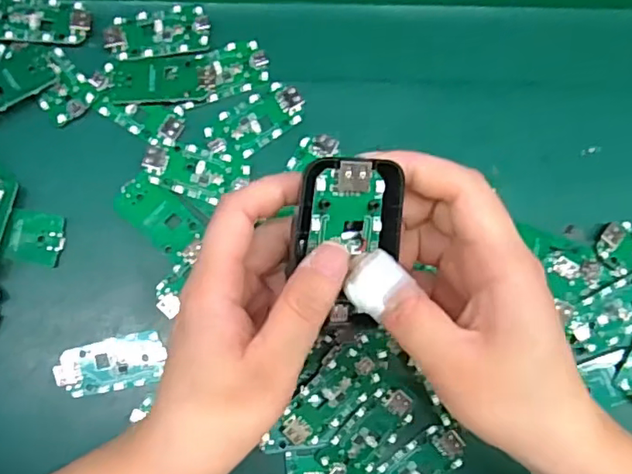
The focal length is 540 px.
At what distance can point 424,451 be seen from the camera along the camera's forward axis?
32.5cm

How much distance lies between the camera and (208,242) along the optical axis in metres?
0.21

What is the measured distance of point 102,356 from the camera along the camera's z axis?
30.8 cm

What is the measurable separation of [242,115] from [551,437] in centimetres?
24.7

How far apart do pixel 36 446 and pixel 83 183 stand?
0.526 feet

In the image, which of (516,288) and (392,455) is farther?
(392,455)

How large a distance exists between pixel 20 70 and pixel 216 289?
22.5 centimetres

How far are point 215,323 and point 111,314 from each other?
14.8 centimetres

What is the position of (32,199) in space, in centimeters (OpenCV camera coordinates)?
(-17.3, -2.2, 31.8)

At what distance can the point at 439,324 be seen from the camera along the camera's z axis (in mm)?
206

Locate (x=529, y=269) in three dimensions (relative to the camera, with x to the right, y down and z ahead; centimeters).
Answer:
(7.7, 1.3, 21.0)

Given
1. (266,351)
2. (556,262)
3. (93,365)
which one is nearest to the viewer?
(266,351)

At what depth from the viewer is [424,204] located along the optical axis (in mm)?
244

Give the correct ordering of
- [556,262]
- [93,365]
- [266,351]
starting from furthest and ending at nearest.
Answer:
[556,262]
[93,365]
[266,351]

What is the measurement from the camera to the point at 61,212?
322mm

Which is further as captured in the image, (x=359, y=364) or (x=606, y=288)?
(x=606, y=288)

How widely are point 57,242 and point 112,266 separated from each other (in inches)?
1.43

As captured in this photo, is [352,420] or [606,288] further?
[606,288]

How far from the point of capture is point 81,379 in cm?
30.2

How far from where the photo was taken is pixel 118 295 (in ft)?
1.05

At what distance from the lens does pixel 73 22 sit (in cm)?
33.7

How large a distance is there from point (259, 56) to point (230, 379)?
233mm

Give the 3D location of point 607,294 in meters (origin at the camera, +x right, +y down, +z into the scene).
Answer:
(0.176, 0.038, 0.355)
